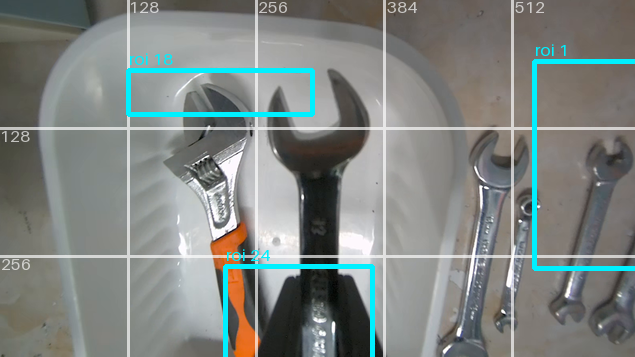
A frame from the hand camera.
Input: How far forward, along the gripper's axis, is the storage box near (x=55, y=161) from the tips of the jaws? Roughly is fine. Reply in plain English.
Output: The remaining forward travel before the fingers are even with the storage box near (x=55, y=161) is 25 mm.
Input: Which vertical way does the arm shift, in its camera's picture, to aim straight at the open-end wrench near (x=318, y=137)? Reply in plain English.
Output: From the wrist cam's viewpoint, getting the tool on the open-end wrench near (x=318, y=137) means going up.
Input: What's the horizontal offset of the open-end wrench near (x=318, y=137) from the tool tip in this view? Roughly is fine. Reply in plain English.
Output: Relative to the jaws, the side-to-side position of the open-end wrench near (x=318, y=137) is 3 mm right.
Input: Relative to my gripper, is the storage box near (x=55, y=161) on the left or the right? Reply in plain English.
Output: To reach the storage box near (x=55, y=161), the hand has to go left.
